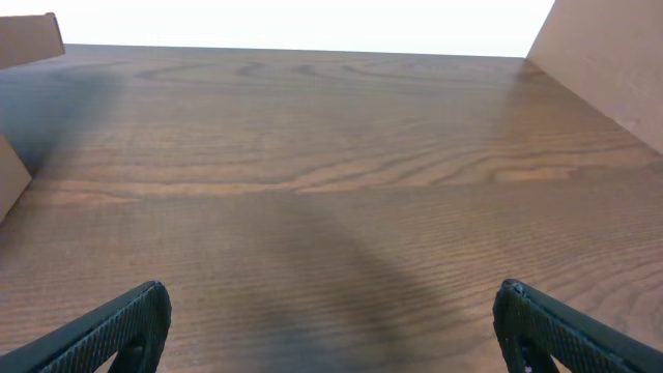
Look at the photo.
distance camera the tan panel @ 611,62
A rough figure will do. Spell it out.
Fifty-one centimetres
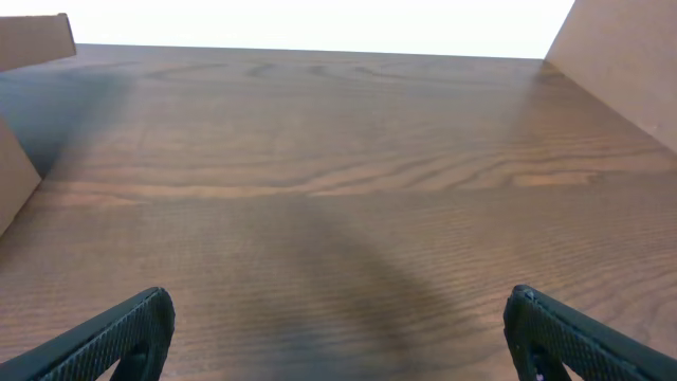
distance camera the spot at pixel 299,188
A rough figure will do. Spell it out.
Thirty-three centimetres
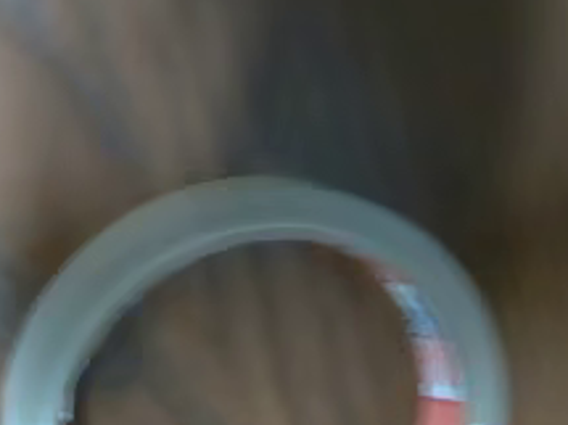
distance camera the spot at pixel 532,286
A rough figure will do. Spell it out.
Eighteen centimetres
